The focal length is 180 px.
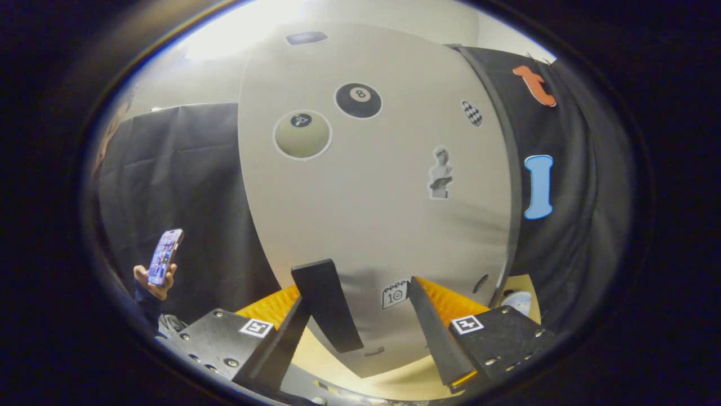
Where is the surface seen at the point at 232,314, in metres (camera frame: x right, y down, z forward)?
(-0.073, 0.066, 0.065)

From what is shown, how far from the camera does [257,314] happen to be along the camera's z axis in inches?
3.07

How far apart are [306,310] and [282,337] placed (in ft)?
0.147

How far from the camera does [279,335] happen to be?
6.3 centimetres

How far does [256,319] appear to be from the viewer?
72mm

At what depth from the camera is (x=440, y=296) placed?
0.104m

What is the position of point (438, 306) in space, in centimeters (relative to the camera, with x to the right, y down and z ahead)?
(4.5, 6.7, 9.2)

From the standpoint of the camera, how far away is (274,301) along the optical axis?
0.096 metres

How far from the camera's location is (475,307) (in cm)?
8.2

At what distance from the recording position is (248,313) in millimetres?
76

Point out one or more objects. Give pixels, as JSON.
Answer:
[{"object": "bust", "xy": [440, 172]}, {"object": "cabinet door", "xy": [372, 186]}, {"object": "phone", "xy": [164, 256]}]

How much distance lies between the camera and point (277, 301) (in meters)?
0.097
